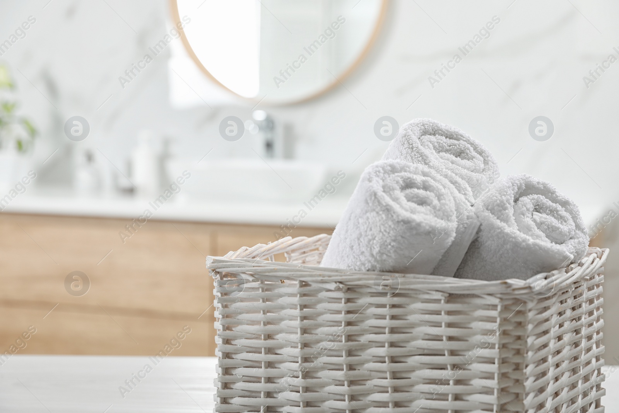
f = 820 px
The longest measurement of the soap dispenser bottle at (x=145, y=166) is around 0.6 feet.
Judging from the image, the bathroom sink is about 1.4 feet long.
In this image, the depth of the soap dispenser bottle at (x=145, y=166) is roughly 7.8 feet.
